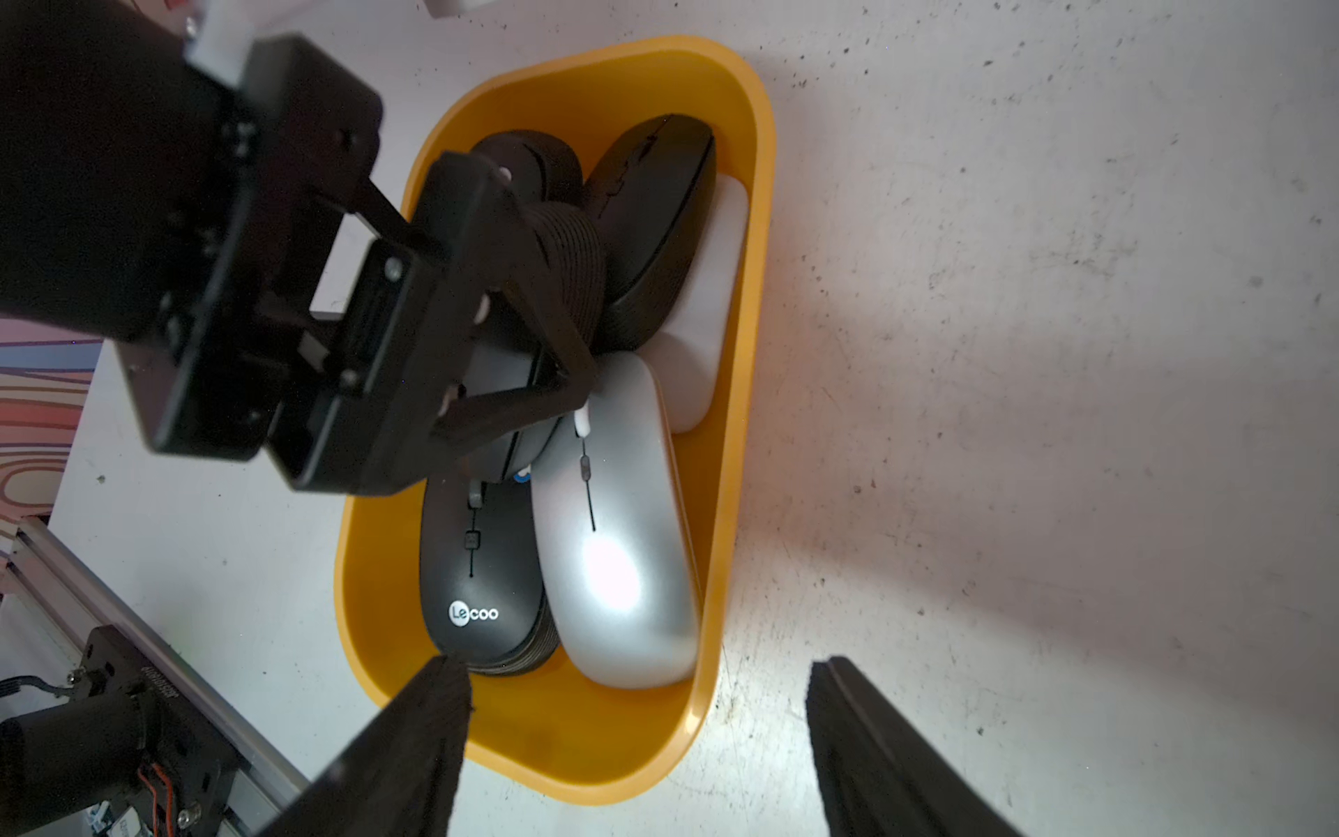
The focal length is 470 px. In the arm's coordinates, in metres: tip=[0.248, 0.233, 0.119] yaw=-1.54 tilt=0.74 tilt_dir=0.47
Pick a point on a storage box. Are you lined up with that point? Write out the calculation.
Storage box: at (579, 769)
Going straight down, the gripper lands at: (717, 628)
Gap right in the image: about -0.048 m
Gap up in the image: about -0.047 m
Image right, in the arm's axes = (cos(yaw), sin(yaw)) = (cos(-1.54), sin(-1.54)) = (0.031, -1.000)
Image up, in the arm's axes = (-sin(yaw), cos(yaw)) = (1.000, 0.031)
Move = gap right * image right + gap up * image up = -0.048 * (0.031, -1.000) + (-0.047) * (1.000, 0.031) = (-0.048, 0.047) m
Target = tip + move = (0.248, 0.233) + (-0.048, 0.047) = (0.200, 0.280) m
Distance to move = sqrt((-0.048)^2 + 0.047^2) = 0.067 m
Lined up (within 0.02 m)? 0.067 >= 0.02, so no
